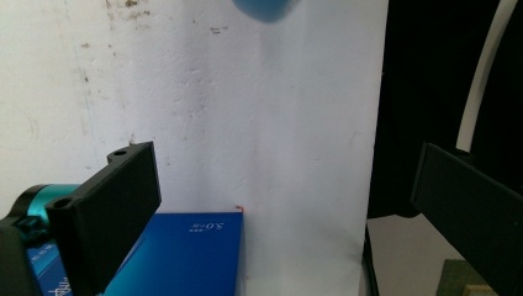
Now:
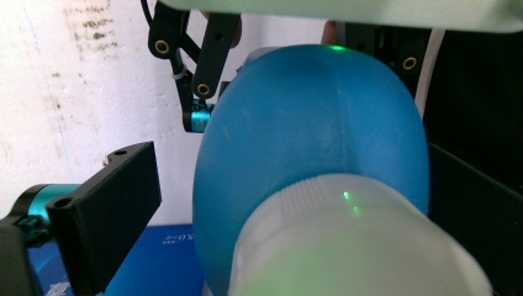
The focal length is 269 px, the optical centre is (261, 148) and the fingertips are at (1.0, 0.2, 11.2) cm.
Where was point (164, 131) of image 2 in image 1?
[195, 110]
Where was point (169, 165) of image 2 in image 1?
[199, 147]
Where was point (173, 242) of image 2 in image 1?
[200, 230]
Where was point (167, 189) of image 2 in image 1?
[194, 174]
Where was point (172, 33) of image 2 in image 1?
out of view
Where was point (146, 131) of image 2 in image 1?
[175, 109]
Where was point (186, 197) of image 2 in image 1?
[215, 184]
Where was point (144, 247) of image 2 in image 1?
[170, 234]
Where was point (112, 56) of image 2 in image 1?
[144, 25]
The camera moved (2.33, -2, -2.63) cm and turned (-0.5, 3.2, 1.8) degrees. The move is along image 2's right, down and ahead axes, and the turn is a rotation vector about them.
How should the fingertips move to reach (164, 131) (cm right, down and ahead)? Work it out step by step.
Match in image 1: (195, 110)
Lens distortion: small
Without the rotation = (195, 110) rotated by (0.5, -3.2, -1.8) degrees = (178, 109)
Disparity in y = 109 - 131 = -22 px
Pixels from centre = 109 - 148 = -39 px
Depth = (focal length · move down - pixels from centre · move ahead) / disparity = (269 · (-2) - (-39) · (-2.63)) / (-22) = (-538 - 102.57) / (-22) = -640.57 / (-22) = 29.1 cm
Right of the camera = (x - centre x) · depth / focal length = (164 - 261) · 29.1 / 269 = -10.5 cm
Down from the camera = (y - centre y) · depth / focal length = (131 - 148) · 29.1 / 269 = -1.8 cm
Offset = (right, down, depth) - fingertips = (-10.5, -1.8, 29.1) - (1.0, 0.2, 11.2) = (-11.5, -2.0, 17.9) cm
Would closing now pinch that exact spot? no
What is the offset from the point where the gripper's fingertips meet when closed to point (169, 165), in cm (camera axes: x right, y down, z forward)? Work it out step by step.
Match in image 1: (199, 147)
Lens distortion: small
Without the rotation = (199, 147) rotated by (0.5, -3.2, -1.8) degrees = (183, 147)
Disparity in y = 147 - 165 = -18 px
Pixels from centre = 147 - 148 = -1 px
Depth = (focal length · move down - pixels from centre · move ahead) / disparity = (269 · (-2) - (-1) · (-2.63)) / (-18) = (-538 - 2.63) / (-18) = -540.63 / (-18) = 30.0 cm
Right of the camera = (x - centre x) · depth / focal length = (169 - 261) · 30.0 / 269 = -10.3 cm
Down from the camera = (y - centre y) · depth / focal length = (165 - 148) · 30.0 / 269 = 1.9 cm
Offset = (right, down, depth) - fingertips = (-10.3, 1.9, 30.0) - (1.0, 0.2, 11.2) = (-11.3, 1.7, 18.8) cm
Would closing now pinch that exact spot? no
